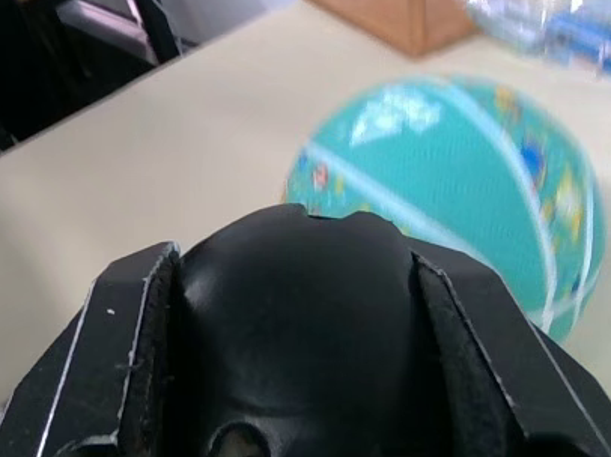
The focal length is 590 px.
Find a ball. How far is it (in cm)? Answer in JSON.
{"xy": [455, 158], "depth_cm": 27.0}
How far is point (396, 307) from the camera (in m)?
0.08
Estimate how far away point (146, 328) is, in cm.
7.1
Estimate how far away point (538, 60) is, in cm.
56.3
